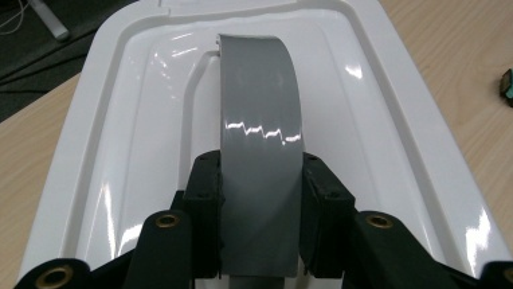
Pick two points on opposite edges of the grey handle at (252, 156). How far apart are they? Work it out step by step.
True span ~ 2.6 cm
Opposite edges: (220, 156), (302, 156)
Span in pixels = 302 - 220 = 82 px
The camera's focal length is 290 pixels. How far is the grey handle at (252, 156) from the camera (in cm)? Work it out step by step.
Distance = focal length * true span / span in pixels = 290 * 2.6 / 82 = 9.2 cm
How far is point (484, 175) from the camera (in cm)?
24.6
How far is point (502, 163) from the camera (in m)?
0.25
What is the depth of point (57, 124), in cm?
32.6
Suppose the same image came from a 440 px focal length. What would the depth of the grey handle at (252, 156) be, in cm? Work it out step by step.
Distance = focal length * true span / span in pixels = 440 * 2.6 / 82 = 14.0 cm
